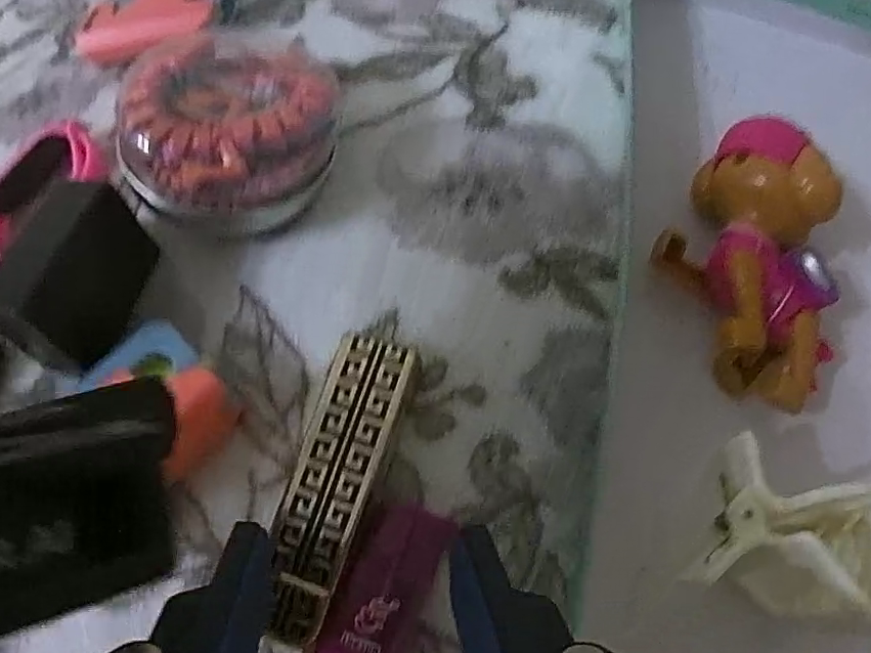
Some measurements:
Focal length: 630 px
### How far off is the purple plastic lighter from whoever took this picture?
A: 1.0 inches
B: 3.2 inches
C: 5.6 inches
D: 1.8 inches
C

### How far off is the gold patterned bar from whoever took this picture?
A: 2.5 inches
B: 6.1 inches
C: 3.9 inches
B

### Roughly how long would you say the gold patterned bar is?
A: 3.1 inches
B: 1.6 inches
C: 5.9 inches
A

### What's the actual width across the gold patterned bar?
0.8 inches.

